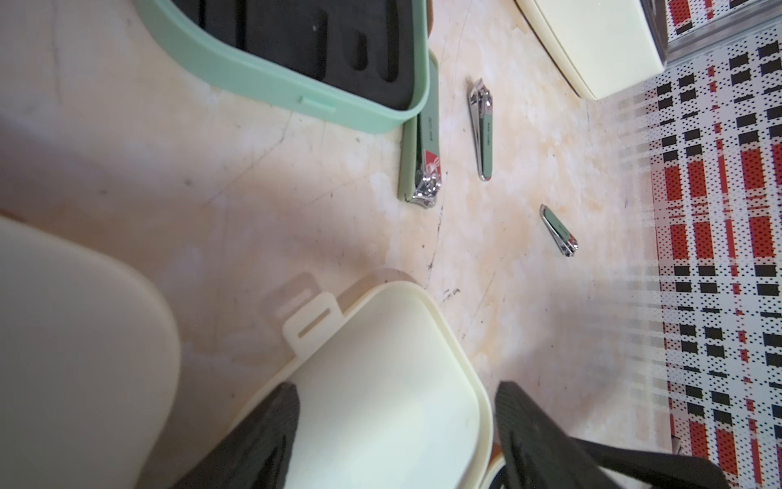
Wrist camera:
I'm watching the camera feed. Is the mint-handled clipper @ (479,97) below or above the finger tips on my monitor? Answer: In the picture, the mint-handled clipper @ (479,97) is above the finger tips.
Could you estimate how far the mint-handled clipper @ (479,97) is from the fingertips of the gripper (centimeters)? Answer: Around 16.8 cm to the mint-handled clipper @ (479,97).
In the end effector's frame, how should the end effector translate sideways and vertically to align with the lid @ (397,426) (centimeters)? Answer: The alignment correction needed for the lid @ (397,426) in the end effector's frame is 0.2 cm to the right and 3.8 cm down.
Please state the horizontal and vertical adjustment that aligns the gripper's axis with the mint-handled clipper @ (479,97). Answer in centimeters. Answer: The gripper should go 5.5 cm to the right and 8.6 cm up.
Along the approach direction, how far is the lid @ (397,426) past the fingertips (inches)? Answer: Close to 0.5 in.
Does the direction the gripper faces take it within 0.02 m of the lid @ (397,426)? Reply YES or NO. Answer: NO
